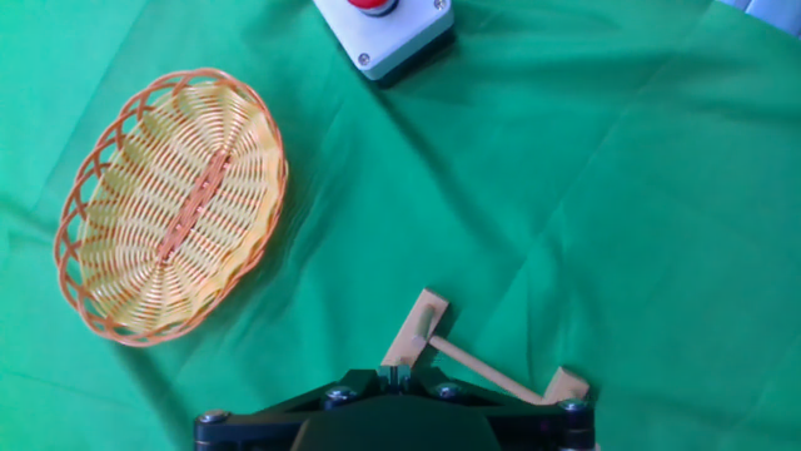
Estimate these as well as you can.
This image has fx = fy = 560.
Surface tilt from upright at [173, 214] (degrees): 87
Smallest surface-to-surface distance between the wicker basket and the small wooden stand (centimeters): 11.5
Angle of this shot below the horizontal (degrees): 81
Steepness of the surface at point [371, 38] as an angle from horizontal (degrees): 3
